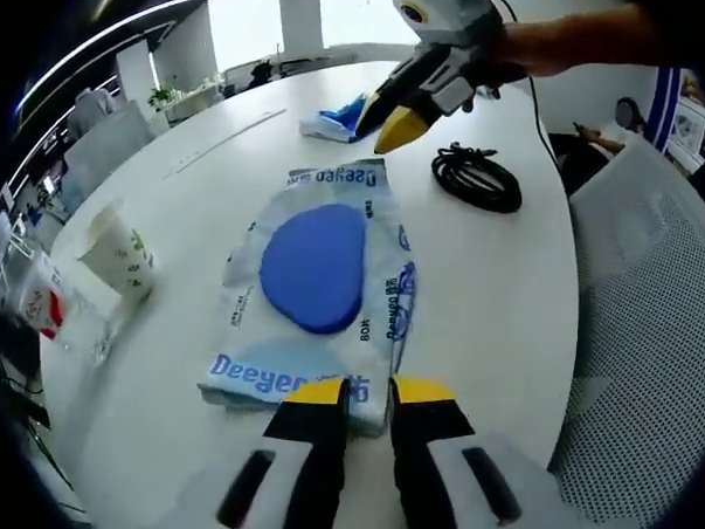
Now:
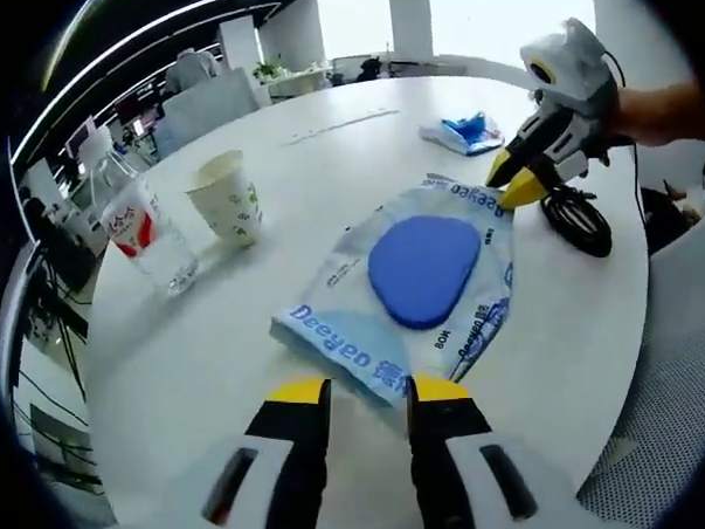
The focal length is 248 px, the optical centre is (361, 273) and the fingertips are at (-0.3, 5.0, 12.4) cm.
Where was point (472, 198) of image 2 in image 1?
[340, 178]
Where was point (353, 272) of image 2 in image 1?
[251, 300]
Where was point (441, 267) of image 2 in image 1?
[334, 258]
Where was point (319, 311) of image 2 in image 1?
[238, 355]
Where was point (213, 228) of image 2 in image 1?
[112, 287]
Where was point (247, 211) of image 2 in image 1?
[135, 261]
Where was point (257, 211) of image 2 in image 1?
[146, 257]
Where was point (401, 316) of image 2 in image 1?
[315, 325]
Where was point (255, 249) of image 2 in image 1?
[155, 295]
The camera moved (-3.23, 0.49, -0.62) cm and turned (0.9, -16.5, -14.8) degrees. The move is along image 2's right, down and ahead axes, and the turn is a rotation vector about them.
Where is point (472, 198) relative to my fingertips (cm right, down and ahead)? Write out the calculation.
Match in image 1: (340, 178)
Lens distortion: too large to triangulate
Estimated depth ≈ 21.5 cm
Right of the camera ≈ 10.8 cm
Down from the camera ≈ -7.3 cm
From the fingertips = (right, down, depth) - fingertips = (10.8, -7.3, 21.5) - (-0.3, 5.0, 12.4) = (11.1, -12.3, 9.1) cm
Would the fingertips close on that exact spot? no
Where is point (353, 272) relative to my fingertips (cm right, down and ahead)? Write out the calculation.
Match in image 1: (251, 300)
Lens distortion: too large to triangulate
Estimated depth ≈ 19.1 cm
Right of the camera = (x - centre x) * depth / focal length = (353 - 361) * 19.1 / 248 = -0.6 cm
Down from the camera = (y - centre y) * depth / focal length = (272 - 273) * 19.1 / 248 = -0.1 cm
From the fingertips = (right, down, depth) - fingertips = (-0.6, -0.1, 19.1) - (-0.3, 5.0, 12.4) = (-0.3, -5.1, 6.7) cm
Would the fingertips close on that exact spot? no
